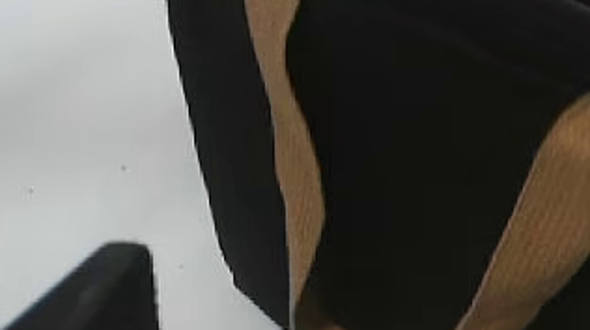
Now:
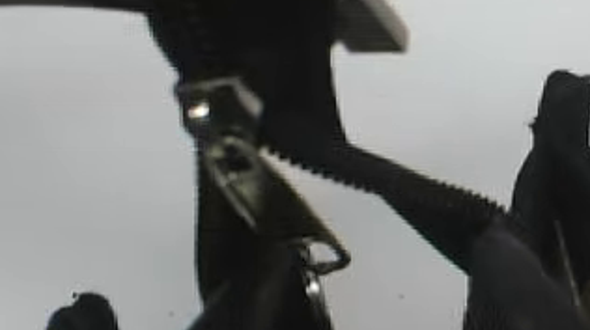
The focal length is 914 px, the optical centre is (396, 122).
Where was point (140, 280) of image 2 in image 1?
[170, 146]
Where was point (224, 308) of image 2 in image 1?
on the gripper
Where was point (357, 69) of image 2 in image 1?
out of view
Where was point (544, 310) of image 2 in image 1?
on the gripper
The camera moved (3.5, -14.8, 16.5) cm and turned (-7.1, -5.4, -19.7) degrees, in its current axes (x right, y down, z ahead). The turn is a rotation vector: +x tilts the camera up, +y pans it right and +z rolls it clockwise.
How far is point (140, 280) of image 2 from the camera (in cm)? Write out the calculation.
Same point in image 1: (170, 146)
Lens distortion: small
Without the rotation = (170, 146) rotated by (7.1, 5.4, 19.7) degrees = (281, -27)
Parallax in y = -27 − 280 = -307 px
Pixels from centre = -27 − 122 = -149 px
Depth = (focal length × move down − pixels from centre × move ahead) / parallax = (914 × (-14.8) − (-149) × 16.5) / (-307) = (-13527.2 − (-2458.5)) / (-307) = -11068.7 / (-307) = 36.1 cm
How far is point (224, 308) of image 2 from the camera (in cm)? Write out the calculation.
Same point in image 1: it moves with the camera, so can't triangulate
Depth ≈ 9.7 cm
